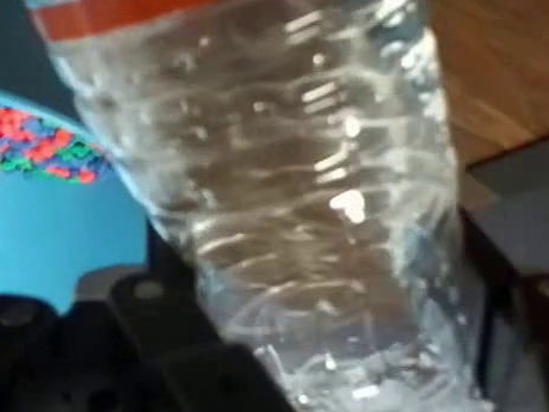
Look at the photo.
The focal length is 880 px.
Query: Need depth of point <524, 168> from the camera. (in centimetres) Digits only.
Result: 33.1
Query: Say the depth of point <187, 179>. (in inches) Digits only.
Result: 5.0
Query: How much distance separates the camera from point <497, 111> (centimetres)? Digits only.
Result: 30.7
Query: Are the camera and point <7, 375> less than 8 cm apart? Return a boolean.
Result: False
